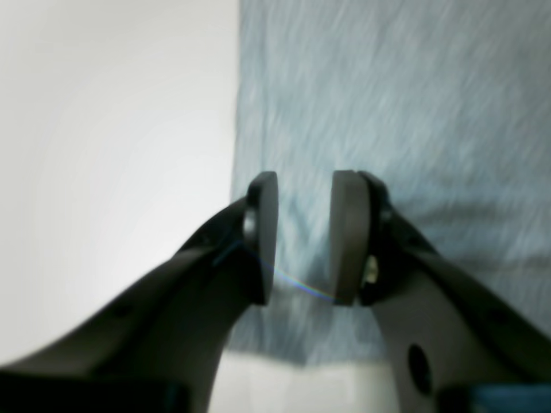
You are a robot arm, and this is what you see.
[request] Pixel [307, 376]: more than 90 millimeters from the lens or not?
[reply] Yes.
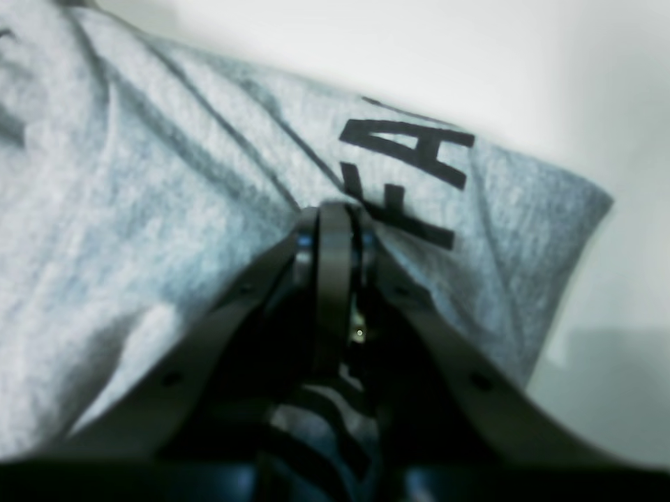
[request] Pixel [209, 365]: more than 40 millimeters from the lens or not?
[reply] Yes.
